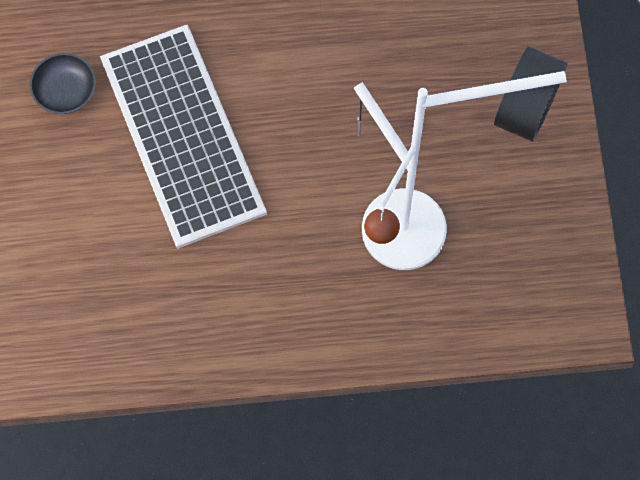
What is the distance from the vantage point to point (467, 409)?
323.5 cm

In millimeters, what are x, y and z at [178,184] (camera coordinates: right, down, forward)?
(-191, -75, 2420)

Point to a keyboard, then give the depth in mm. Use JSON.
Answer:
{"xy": [183, 136], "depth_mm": 2446}

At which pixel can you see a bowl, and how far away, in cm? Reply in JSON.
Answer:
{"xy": [62, 83], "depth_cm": 248.2}

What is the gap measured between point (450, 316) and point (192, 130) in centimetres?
43.4

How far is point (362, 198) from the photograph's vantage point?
2432 mm

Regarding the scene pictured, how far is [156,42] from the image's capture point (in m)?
2.489

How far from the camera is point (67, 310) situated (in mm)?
2381

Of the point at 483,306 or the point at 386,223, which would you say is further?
the point at 483,306

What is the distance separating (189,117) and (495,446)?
41.53 inches

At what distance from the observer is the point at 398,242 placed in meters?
2.397

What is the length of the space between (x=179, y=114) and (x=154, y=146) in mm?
57

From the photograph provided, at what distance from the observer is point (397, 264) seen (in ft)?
7.832

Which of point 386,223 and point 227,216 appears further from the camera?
point 227,216

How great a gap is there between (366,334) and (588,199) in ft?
1.175

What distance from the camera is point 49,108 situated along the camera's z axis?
8.071 feet

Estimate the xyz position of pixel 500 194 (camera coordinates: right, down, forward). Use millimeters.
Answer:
(245, -62, 2434)

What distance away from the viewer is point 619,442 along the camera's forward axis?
321.6 centimetres

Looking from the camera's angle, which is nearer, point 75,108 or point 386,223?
point 386,223
